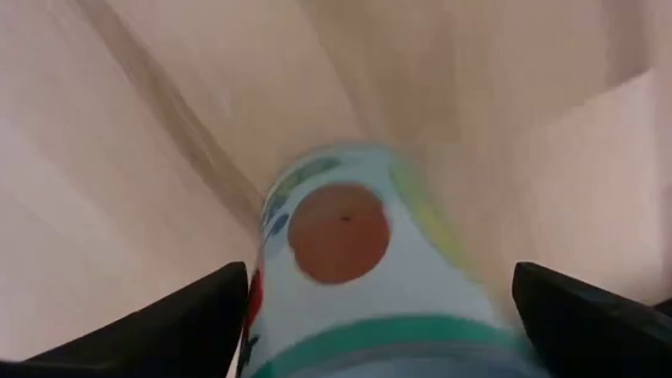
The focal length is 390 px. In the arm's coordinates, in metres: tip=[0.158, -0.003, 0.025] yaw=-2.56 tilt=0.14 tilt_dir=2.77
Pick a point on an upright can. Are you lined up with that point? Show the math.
Upright can: pixel (365, 290)
Where the gripper would land: (369, 207)
Error right in the image ≈ -0.009 m
Error up in the image ≈ 0.017 m, after correcting for the viewing angle (in raw pixels, the point is below the landing spot)
Image right, in the arm's axes = (cos(yaw), sin(yaw)) = (cos(-2.56), sin(-2.56)) = (-0.836, -0.549)
Image up, in the arm's axes = (-sin(yaw), cos(yaw)) = (0.549, -0.836)
Move = error right * image right + error up * image up = -0.009 * (-0.836, -0.549) + 0.017 * (0.549, -0.836) = (0.017, -0.009) m
Goal = tip + move = (0.158, -0.003) + (0.017, -0.009) = (0.175, -0.012) m
Distance to move = sqrt(0.017^2 + (-0.009)^2) = 0.019 m
Lined up (within 0.02 m)? 0.019 < 0.02, so yes
